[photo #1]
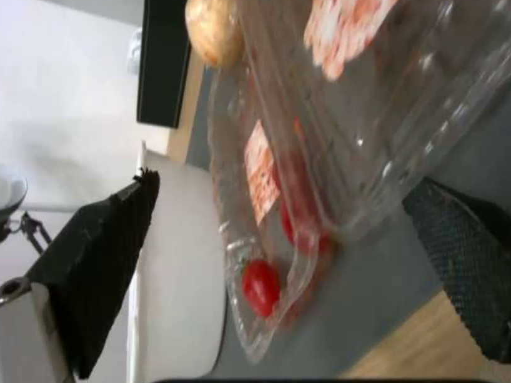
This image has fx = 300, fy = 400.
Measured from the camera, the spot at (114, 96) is 79.9 centimeters away.
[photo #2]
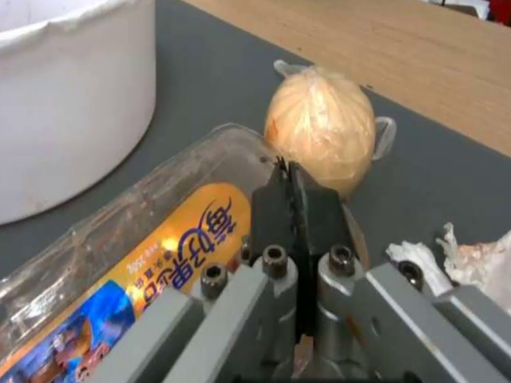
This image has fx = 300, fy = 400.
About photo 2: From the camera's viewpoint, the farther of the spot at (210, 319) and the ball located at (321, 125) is the ball located at (321, 125).
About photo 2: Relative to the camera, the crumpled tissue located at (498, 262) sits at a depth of 14.8 centimeters.
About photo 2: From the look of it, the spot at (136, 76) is 21.5 centimeters from the camera.
